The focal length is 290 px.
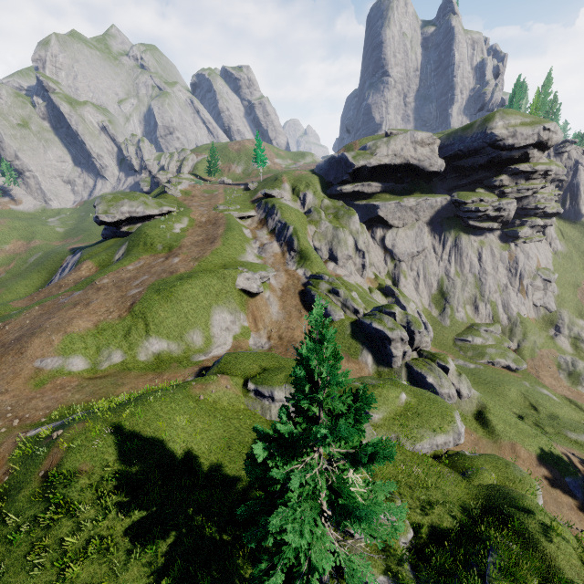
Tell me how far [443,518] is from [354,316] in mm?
23107

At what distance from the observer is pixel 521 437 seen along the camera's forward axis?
92.0ft

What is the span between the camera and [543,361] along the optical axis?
54875 millimetres

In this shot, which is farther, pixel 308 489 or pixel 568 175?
pixel 568 175

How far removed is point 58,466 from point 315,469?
1519 centimetres

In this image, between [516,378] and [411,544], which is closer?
[411,544]

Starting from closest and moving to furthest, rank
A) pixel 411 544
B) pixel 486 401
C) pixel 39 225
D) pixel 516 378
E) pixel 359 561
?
pixel 359 561 → pixel 411 544 → pixel 486 401 → pixel 516 378 → pixel 39 225

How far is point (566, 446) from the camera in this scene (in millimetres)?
33469

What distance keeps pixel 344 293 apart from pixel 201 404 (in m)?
22.5

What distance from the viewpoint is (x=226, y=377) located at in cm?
2288

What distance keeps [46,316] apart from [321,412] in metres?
34.4

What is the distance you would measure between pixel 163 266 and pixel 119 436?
25174mm

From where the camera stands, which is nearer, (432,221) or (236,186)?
(432,221)

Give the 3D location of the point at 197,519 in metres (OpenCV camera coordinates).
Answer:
(-4.52, 10.89, 13.96)

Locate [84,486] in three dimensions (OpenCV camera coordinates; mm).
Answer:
(-10259, 9627, 14430)

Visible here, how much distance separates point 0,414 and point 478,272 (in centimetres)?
7468

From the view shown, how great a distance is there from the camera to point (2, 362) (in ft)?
83.3

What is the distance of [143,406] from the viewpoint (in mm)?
18391

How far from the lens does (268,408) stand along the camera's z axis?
861 inches

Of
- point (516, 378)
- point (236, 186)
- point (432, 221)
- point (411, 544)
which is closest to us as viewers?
point (411, 544)

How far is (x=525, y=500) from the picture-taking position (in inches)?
595

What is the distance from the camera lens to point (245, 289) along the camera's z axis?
34.7 metres

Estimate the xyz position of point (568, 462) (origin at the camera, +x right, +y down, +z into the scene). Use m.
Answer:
(25.86, 15.95, 27.36)
